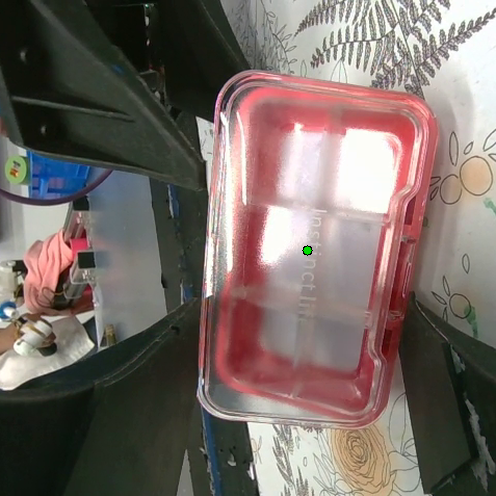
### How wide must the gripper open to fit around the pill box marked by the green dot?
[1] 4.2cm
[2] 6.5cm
[2] 6.5cm

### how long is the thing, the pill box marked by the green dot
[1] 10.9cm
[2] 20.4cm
[1] 10.9cm

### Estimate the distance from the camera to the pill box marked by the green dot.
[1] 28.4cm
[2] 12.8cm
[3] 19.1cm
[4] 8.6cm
[2] 12.8cm

